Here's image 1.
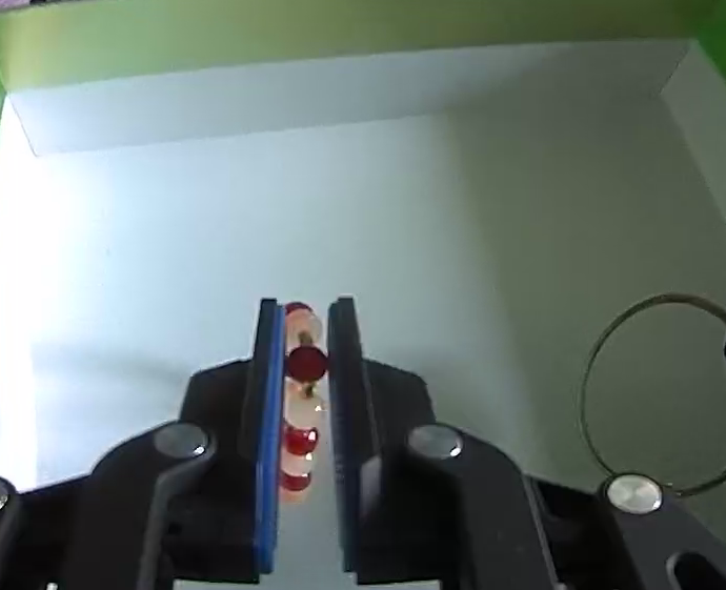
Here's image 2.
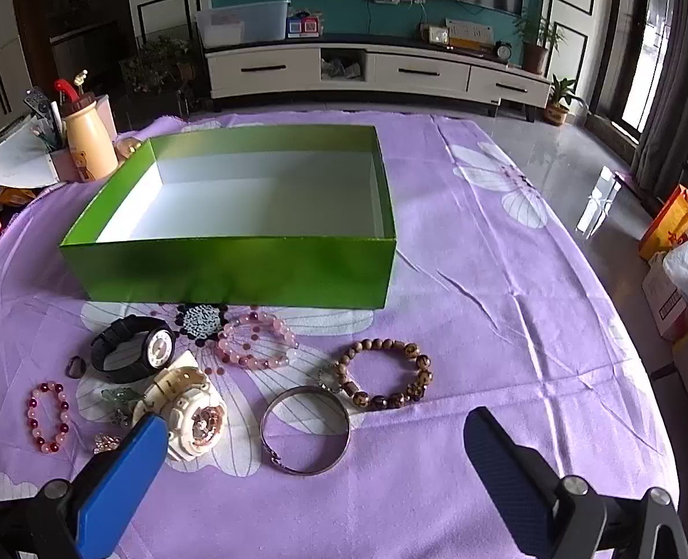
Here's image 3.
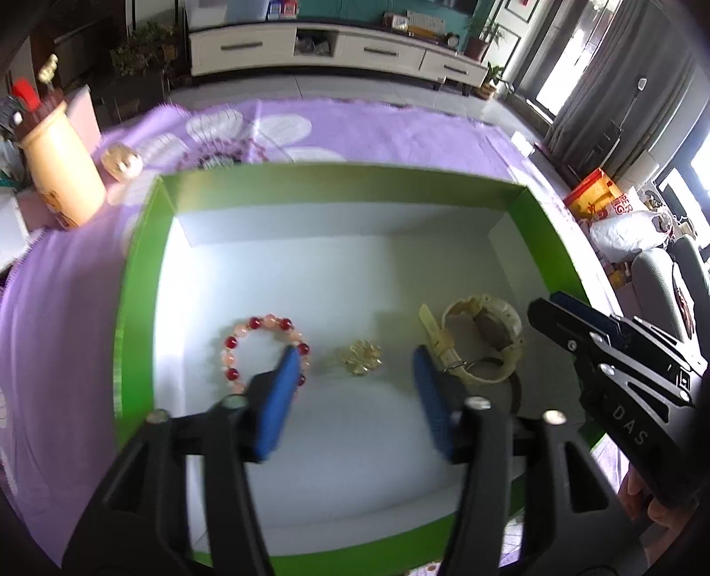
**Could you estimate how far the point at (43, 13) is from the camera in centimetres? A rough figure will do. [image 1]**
15

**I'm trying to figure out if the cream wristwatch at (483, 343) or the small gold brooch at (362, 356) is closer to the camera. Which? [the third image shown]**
small gold brooch

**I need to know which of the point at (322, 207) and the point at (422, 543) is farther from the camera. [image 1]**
point at (322, 207)

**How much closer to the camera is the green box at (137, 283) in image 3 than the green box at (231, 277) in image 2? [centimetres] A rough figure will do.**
16

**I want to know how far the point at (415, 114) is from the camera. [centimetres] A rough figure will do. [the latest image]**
37

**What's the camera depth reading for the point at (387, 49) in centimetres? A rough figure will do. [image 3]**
125

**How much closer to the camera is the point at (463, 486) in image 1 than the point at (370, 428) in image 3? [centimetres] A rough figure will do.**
8

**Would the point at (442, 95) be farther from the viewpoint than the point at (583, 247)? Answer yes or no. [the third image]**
yes

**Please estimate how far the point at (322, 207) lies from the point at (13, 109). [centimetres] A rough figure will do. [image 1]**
11

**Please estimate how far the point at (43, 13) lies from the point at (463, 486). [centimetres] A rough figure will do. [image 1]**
16

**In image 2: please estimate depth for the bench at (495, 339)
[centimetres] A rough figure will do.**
27

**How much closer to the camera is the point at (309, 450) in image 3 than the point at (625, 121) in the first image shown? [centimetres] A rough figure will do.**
12

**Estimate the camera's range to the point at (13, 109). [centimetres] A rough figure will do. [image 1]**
19

